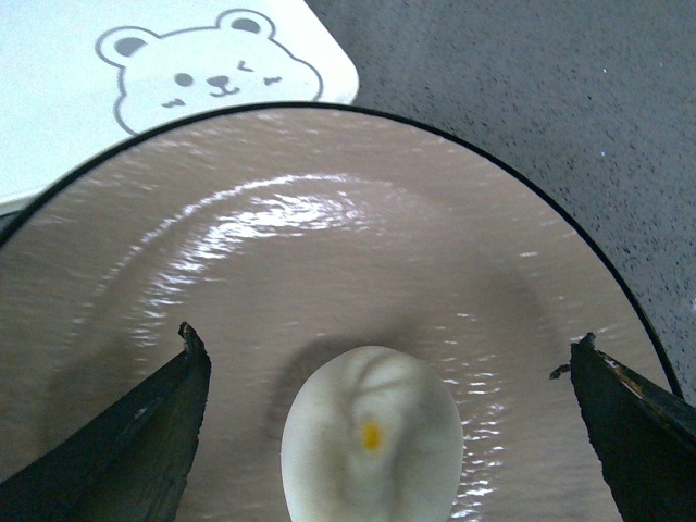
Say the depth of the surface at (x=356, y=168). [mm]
Roughly 175 mm from the viewpoint.
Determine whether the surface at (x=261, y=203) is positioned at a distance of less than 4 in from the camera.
Nope
